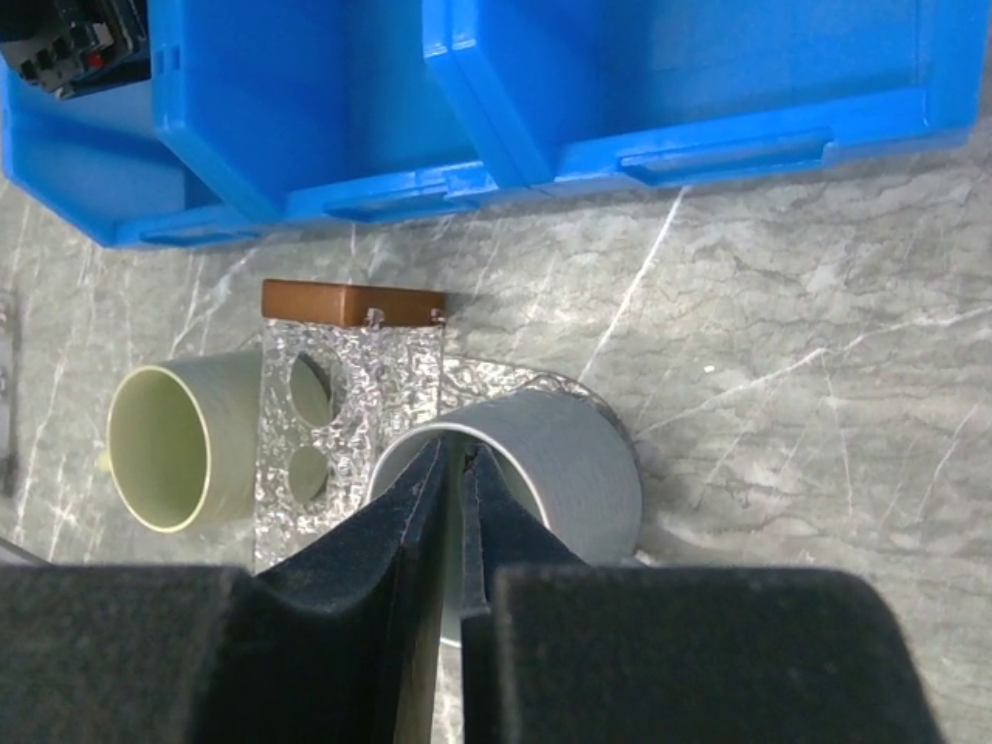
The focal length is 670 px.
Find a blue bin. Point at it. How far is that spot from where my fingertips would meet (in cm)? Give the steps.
Where the fingertips would meet: at (455, 453), depth ≈ 14.9 cm
Blue bin: at (617, 93), depth ≈ 31.0 cm
Ahead = object depth − fingertip depth = 31.0 − 14.9 = 16.1 cm
Right of the fingertips ≈ 6.9 cm
Down from the fingertips ≈ -14.6 cm
Total distance = √(ahead² + right² + down²) = √(16.1² + 6.9² + (-14.6)²) = 22.8 cm
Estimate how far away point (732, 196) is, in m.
0.289
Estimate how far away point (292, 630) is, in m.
0.042
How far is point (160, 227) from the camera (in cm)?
40.0
